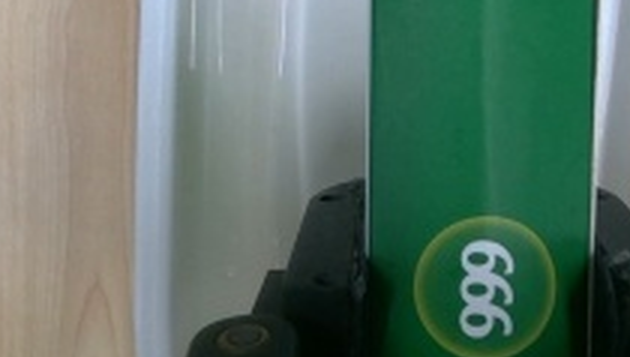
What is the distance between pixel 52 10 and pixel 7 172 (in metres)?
0.063

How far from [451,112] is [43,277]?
0.748ft

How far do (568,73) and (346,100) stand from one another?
17.7cm

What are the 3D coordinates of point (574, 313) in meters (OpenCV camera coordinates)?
(0.033, 0.017, 0.079)

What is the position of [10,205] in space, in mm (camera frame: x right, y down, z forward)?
(-114, 11, 266)

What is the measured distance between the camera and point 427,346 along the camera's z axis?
0.081 meters

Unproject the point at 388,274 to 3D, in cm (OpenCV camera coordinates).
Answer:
(1.0, 1.2, 8.3)

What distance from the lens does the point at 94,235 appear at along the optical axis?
0.871 ft

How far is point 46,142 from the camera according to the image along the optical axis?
0.263 m

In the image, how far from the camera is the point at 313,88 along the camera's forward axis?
0.254m

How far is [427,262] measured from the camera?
8.1cm

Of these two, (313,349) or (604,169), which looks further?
(604,169)

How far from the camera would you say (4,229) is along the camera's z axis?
26.7 centimetres

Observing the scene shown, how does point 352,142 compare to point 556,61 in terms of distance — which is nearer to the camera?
point 556,61

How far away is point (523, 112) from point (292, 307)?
0.037 metres

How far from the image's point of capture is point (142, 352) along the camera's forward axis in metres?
0.268

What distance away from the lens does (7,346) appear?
0.271m

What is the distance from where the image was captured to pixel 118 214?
0.868ft

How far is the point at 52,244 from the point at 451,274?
22.0 centimetres

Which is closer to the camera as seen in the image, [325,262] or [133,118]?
[325,262]
